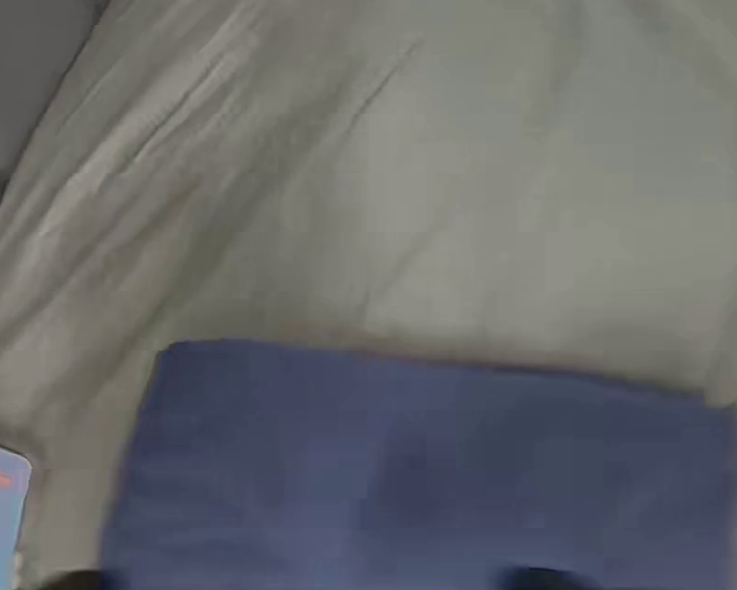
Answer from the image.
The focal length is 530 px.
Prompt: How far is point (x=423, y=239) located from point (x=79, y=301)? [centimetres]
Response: 17.2 centimetres

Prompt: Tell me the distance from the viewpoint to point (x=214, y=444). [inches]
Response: 7.4 inches

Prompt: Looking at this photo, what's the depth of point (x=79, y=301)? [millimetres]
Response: 239 millimetres

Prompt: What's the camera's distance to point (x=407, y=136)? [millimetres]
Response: 255 millimetres

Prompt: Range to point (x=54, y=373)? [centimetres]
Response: 22.3 centimetres

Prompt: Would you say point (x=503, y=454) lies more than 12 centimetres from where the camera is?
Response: yep

